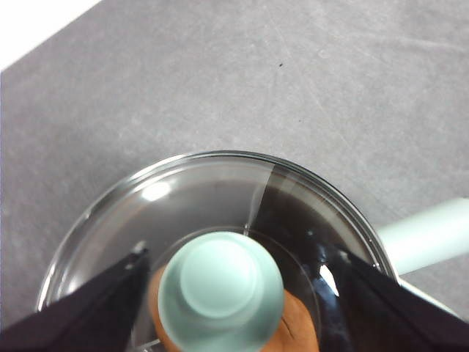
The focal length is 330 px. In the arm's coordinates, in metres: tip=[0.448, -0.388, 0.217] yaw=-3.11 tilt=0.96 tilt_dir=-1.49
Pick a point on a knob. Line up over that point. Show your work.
Knob: at (219, 290)
Going straight down, the gripper lands at: (242, 256)
Error right in the picture ≈ -0.006 m
Error up in the picture ≈ -0.015 m
Picture right, in the arm's axes = (cos(yaw), sin(yaw)) = (cos(-3.11), sin(-3.11)) = (-1.000, -0.032)
Picture up, in the arm's axes = (-sin(yaw), cos(yaw)) = (0.032, -1.000)
Move = error right · picture right + error up · picture up = -0.006 · (-1.000, -0.032) + (-0.015) · (0.032, -1.000) = (0.006, 0.015) m
Target = tip + move = (0.448, -0.388) + (0.006, 0.015) = (0.454, -0.373) m
Distance to move = √(0.006² + 0.015²) = 0.016 m
Already lined up (within 0.02 m)? 0.016 < 0.02, so yes
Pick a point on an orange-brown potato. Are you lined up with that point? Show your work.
Orange-brown potato: at (295, 328)
Going straight down, the gripper lands at: (242, 256)
Error right in the picture ≈ 0.020 m
Error up in the picture ≈ -0.017 m
Picture right, in the arm's axes = (cos(yaw), sin(yaw)) = (cos(-3.11), sin(-3.11)) = (-1.000, -0.032)
Picture up, in the arm's axes = (-sin(yaw), cos(yaw)) = (0.032, -1.000)
Move = error right · picture right + error up · picture up = 0.020 · (-1.000, -0.032) + (-0.017) · (0.032, -1.000) = (-0.021, 0.016) m
Target = tip + move = (0.448, -0.388) + (-0.021, 0.016) = (0.427, -0.372) m
Distance to move = √((-0.021)² + 0.016²) = 0.026 m
Lined up (within 0.02 m)? 0.026 ≥ 0.02, so no
